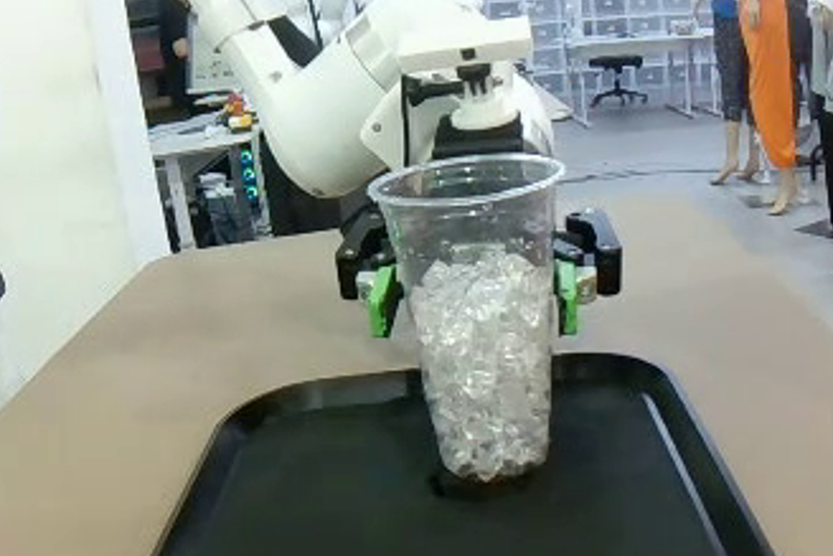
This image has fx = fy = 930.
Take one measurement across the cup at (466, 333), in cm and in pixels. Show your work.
Real size ≈ 15.2 cm
Opposite edges: (466, 158), (466, 478)
Size in the image = 478 - 158 = 320 px
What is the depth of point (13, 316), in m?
1.968
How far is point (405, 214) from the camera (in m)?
0.407
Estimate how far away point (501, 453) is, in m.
0.426
